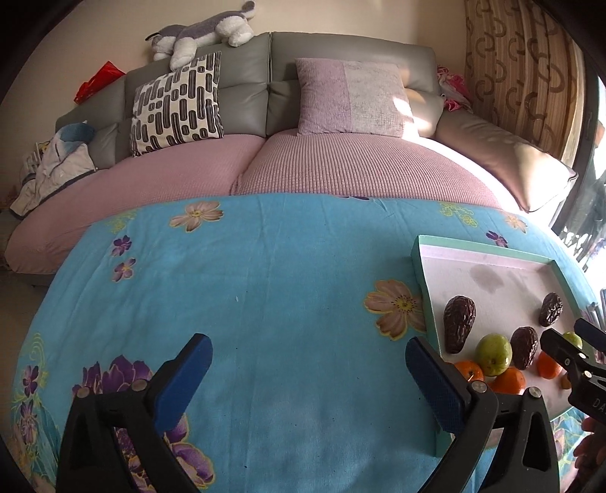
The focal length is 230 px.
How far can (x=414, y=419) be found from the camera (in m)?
0.140

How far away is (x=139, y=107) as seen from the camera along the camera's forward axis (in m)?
0.547

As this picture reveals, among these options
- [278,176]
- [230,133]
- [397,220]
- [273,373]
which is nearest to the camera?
[273,373]

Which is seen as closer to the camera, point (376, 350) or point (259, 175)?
point (376, 350)

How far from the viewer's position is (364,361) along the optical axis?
0.180 m

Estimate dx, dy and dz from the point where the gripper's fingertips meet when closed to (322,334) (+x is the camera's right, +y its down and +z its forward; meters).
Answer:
(0.014, 0.025, 0.069)

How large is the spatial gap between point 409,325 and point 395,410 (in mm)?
84

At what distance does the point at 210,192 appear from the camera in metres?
0.434

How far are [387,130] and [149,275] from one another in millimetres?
734

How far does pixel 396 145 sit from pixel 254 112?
566mm

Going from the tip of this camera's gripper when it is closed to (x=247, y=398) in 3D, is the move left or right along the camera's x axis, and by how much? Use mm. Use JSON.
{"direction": "left", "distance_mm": 46}

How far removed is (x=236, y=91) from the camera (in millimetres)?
699

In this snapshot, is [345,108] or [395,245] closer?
[395,245]

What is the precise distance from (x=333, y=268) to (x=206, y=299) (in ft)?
0.459

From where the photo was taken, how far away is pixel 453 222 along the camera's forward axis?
0.319m

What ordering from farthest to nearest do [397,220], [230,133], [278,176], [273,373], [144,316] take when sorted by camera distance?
1. [230,133]
2. [278,176]
3. [397,220]
4. [144,316]
5. [273,373]

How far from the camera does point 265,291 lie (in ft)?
0.765

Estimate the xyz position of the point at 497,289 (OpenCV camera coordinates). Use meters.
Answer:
(0.242, 0.028, 0.223)

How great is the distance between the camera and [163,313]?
0.686 feet

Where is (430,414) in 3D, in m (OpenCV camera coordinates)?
(0.100, 0.119, 0.141)

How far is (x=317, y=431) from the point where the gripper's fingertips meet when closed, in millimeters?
86

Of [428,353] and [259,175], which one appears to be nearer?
[428,353]

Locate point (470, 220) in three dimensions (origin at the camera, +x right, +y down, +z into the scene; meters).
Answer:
(0.284, -0.082, 0.326)

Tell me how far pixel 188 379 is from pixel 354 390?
131mm

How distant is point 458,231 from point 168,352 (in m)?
0.409

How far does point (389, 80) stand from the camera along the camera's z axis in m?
0.584

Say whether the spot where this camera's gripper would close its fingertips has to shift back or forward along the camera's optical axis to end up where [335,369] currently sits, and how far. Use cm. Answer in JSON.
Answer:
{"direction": "forward", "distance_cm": 4.6}
